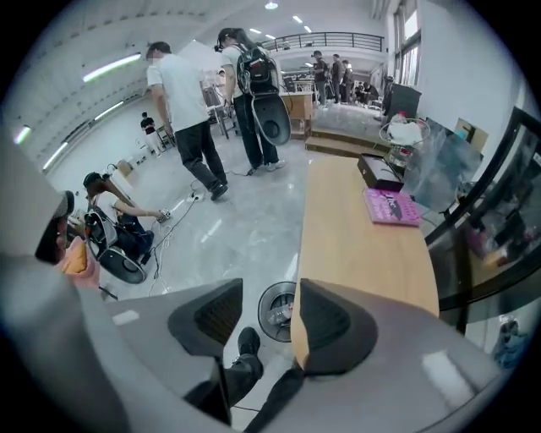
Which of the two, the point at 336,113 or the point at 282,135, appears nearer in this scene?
the point at 282,135

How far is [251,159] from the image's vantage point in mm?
1486

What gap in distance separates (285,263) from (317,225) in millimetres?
482

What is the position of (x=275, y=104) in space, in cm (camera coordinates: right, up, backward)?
(5.6, 98.5, -92.0)

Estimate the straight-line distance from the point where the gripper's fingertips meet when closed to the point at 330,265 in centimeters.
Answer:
31.4

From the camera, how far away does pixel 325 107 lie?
2.83 m

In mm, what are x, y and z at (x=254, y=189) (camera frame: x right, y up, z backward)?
(-167, 274, -1334)

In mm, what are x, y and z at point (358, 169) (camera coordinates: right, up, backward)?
(494, 256, -602)

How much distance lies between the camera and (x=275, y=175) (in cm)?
144.7

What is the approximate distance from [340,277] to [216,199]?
1.32 m

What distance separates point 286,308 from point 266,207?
2.633 ft

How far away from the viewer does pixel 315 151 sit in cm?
170.6

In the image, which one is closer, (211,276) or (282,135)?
(211,276)

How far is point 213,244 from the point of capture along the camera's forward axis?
980 millimetres

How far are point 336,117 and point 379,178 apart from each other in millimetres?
2825

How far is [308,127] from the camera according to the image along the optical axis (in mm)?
1921

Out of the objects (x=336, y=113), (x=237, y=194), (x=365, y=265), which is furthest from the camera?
(x=336, y=113)

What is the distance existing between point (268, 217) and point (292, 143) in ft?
5.21

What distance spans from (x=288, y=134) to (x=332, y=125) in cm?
150.3

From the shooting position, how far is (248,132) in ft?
4.11

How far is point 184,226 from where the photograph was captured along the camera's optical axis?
115.2cm

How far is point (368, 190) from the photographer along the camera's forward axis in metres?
0.46

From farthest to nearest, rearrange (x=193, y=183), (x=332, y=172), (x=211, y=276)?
(x=193, y=183)
(x=211, y=276)
(x=332, y=172)

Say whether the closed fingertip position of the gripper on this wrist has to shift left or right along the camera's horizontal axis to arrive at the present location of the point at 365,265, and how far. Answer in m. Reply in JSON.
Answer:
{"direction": "right", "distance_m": 0.296}

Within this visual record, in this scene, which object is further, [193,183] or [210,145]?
[193,183]

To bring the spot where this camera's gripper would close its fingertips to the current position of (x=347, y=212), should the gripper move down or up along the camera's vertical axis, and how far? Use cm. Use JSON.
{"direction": "up", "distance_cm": 6.4}

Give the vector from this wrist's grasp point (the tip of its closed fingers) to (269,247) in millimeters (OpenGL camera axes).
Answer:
(4, -176, -798)
